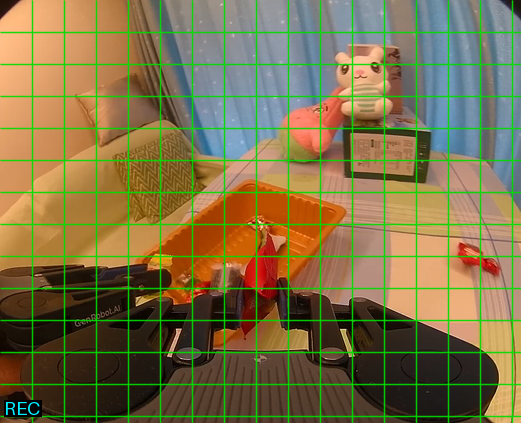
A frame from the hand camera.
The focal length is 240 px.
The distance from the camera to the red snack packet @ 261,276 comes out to 0.13 meters.
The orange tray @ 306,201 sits 0.39 meters from the camera.
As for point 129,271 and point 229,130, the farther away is point 229,130.
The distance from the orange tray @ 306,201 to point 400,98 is 0.42 meters.
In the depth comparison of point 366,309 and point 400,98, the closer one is point 366,309.
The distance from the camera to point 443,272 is 0.29 meters.
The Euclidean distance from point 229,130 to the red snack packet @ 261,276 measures 1.29 meters.
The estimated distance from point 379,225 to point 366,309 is 0.37 meters.
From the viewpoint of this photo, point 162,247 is 0.37 meters away.
